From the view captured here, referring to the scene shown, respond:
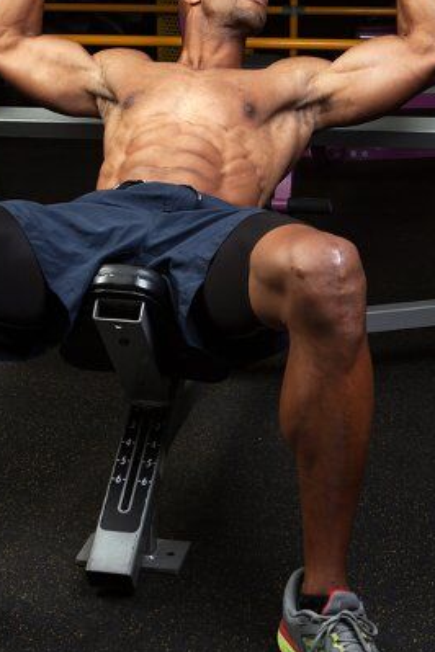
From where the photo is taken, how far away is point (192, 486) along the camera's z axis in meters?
1.87

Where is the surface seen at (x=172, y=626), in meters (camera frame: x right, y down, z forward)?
(-0.06, 0.39, 1.48)

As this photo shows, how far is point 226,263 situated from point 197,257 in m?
0.05

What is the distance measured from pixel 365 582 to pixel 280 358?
90 centimetres

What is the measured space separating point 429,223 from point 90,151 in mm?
1643

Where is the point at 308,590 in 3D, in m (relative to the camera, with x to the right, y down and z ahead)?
(0.11, 0.32, 1.39)

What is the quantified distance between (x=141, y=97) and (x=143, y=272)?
594mm

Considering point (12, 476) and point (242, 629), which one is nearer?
point (242, 629)

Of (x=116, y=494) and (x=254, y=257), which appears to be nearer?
(x=254, y=257)

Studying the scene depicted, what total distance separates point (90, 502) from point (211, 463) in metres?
0.24

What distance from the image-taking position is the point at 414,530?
172 cm

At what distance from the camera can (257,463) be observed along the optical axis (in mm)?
1940

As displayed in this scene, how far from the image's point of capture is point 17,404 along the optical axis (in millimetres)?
2178

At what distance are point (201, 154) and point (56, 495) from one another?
594 mm

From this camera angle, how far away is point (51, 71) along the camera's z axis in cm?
193

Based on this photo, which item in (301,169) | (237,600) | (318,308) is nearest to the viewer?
(318,308)

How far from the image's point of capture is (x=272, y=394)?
2.24m

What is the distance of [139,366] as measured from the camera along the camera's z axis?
1.50 meters

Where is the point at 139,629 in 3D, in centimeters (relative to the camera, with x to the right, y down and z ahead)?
(-10, 39, 148)

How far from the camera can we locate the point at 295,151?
1889 mm

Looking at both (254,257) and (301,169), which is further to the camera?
(301,169)

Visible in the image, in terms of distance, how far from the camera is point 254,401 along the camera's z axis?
2.20 meters

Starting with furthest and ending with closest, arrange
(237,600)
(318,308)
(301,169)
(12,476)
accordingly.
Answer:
(301,169), (12,476), (237,600), (318,308)
